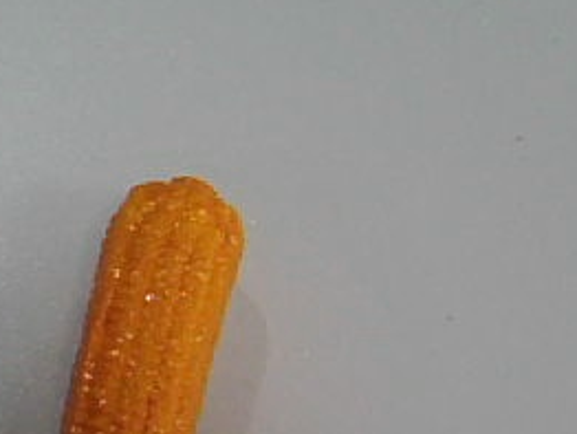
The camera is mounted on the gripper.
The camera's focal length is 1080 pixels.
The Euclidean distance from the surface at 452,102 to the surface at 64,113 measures 151 millimeters.
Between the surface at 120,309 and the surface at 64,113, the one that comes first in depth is the surface at 120,309.
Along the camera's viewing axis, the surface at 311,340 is 377 millimeters out.
